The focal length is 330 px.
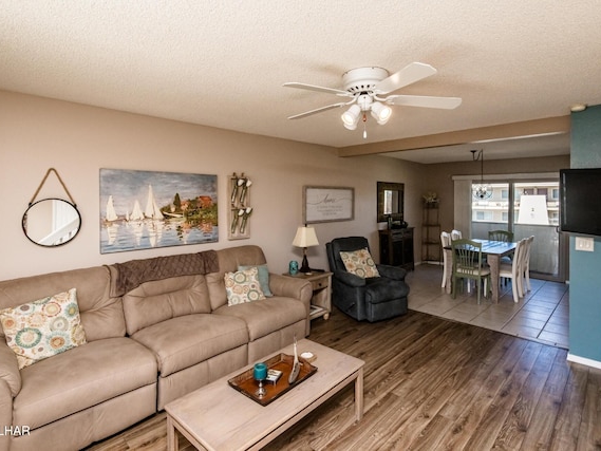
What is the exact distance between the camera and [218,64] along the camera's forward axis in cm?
206

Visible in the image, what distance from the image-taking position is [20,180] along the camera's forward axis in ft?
8.44

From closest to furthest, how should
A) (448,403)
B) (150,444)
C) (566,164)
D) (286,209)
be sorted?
(150,444) → (448,403) → (286,209) → (566,164)

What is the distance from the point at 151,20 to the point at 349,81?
119 centimetres

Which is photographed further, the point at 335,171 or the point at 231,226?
the point at 335,171

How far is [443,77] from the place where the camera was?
90.9 inches

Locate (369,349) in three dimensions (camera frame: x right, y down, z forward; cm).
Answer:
(72, 129, 350)

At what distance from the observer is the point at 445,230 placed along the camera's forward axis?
7.82 meters

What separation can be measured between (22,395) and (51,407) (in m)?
0.16

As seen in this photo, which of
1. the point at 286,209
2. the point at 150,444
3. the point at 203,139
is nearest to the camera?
the point at 150,444

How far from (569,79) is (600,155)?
108 cm

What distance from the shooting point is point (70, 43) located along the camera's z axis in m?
1.76

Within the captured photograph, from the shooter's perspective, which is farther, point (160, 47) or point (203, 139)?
point (203, 139)

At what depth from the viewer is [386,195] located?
670 centimetres

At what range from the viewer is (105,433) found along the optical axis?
6.95 feet

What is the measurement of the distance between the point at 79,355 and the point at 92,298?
0.56 m

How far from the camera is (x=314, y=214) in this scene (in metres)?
5.04

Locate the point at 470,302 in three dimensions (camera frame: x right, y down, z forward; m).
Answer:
(2.53, 1.15, 5.01)

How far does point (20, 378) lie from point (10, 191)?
1.45 m

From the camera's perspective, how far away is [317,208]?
16.7 ft

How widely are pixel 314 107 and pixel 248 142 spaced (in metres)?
1.36

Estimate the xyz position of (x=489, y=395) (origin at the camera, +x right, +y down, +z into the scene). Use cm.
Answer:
(150, 136, 269)
